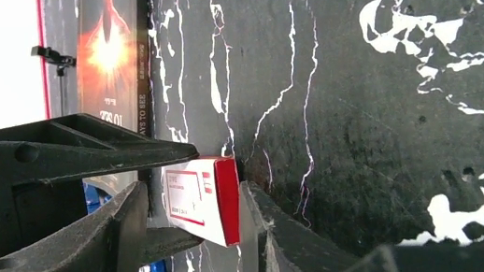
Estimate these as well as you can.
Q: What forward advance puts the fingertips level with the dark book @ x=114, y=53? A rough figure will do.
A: About 0.19 m
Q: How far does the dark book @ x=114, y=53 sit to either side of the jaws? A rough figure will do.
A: Left by 0.07 m
